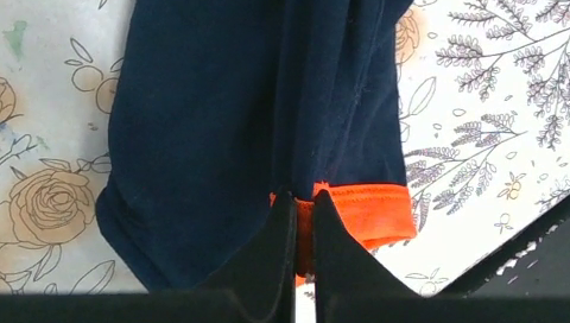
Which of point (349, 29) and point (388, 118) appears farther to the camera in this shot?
point (388, 118)

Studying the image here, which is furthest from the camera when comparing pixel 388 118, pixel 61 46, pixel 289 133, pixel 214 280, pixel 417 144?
pixel 417 144

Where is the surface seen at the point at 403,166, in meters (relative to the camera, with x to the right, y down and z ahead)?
(0.047, 0.002, 0.202)

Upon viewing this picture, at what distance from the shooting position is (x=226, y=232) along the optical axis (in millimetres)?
181

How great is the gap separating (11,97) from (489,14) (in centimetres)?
19.9

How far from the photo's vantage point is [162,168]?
17.7 centimetres

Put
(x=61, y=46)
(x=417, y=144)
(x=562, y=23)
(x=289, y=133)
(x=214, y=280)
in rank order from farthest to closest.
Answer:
(x=562, y=23), (x=417, y=144), (x=61, y=46), (x=289, y=133), (x=214, y=280)

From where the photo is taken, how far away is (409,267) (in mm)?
225

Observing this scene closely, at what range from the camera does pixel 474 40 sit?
0.226 metres

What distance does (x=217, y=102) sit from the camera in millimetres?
182

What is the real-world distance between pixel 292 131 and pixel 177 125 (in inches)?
1.87

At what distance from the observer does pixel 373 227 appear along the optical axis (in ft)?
0.596

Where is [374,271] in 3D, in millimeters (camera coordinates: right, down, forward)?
(16, 19, 89)

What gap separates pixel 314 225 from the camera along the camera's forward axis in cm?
11.6

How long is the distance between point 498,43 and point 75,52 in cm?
18.0

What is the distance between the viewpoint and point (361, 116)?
190 millimetres

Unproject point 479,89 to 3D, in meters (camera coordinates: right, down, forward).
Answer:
(0.090, -0.033, 0.229)

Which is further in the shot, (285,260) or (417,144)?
(417,144)

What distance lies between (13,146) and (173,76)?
0.057 m

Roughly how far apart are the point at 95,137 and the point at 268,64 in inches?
2.59

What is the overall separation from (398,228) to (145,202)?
0.091 metres

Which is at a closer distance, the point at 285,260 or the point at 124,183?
the point at 285,260

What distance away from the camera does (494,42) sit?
0.230 meters
